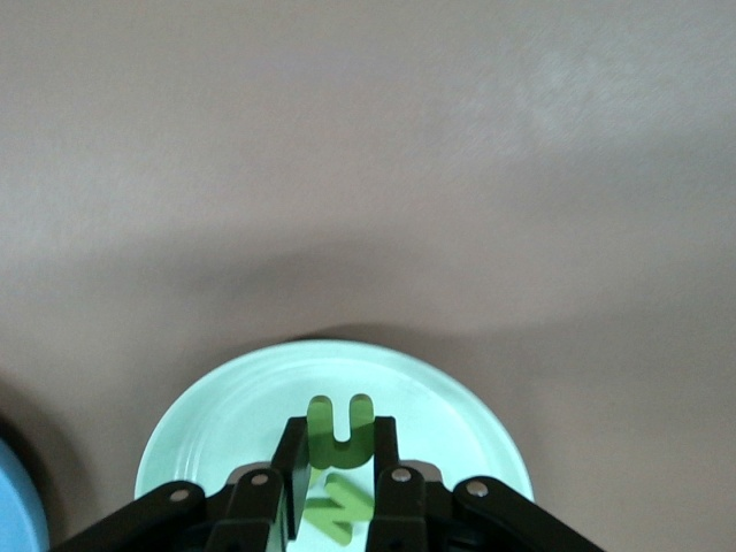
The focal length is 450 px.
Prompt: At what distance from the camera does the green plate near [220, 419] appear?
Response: 22.9 centimeters.

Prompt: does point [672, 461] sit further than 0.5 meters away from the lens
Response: No.

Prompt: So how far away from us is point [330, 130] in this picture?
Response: 20.8 centimeters.

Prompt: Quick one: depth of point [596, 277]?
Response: 21.6 centimeters.

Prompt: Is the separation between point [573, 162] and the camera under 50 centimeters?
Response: Yes.

